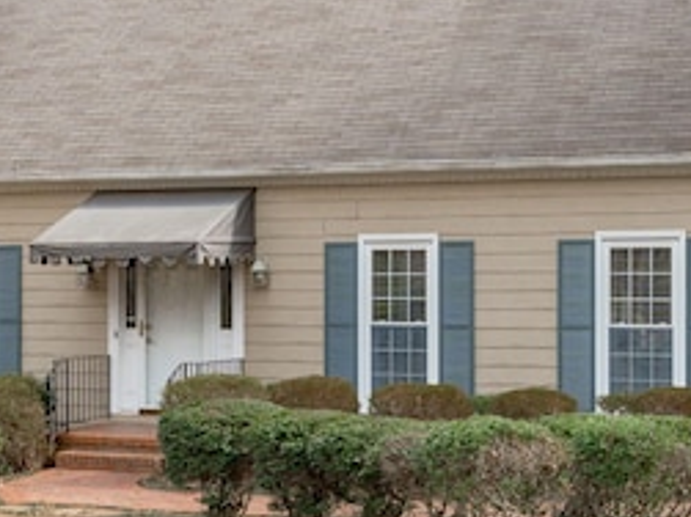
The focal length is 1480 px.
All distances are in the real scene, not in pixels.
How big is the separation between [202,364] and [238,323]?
596mm

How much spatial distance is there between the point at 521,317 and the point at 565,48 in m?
3.26

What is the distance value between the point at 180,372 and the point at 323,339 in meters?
1.56

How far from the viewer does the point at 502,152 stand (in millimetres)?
14910

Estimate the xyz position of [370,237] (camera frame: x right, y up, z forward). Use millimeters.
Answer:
(254, 219, 15544)

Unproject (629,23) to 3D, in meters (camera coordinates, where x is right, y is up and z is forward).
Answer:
(3.14, 2.61, 16.54)

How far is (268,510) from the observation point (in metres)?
11.7

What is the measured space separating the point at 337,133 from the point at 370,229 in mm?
1159

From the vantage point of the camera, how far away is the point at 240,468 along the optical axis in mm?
10996

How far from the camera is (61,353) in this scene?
16.6 meters

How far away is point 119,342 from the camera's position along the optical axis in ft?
54.2

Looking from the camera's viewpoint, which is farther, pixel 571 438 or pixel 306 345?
pixel 306 345

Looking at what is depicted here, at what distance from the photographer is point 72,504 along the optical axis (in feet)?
40.9

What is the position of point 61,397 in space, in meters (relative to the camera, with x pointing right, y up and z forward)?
(-2.98, -1.46, 15.51)

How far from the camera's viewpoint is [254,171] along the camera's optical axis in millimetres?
15763

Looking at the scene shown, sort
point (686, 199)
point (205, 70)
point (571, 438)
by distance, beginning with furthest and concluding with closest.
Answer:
1. point (205, 70)
2. point (686, 199)
3. point (571, 438)

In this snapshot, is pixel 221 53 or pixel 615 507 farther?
pixel 221 53

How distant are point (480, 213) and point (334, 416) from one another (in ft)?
16.6

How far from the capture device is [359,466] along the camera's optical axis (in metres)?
10.1

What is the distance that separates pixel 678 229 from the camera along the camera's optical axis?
14485 millimetres

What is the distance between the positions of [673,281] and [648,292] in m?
0.28

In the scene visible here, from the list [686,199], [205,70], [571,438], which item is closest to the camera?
[571,438]

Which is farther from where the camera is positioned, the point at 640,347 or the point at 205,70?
the point at 205,70
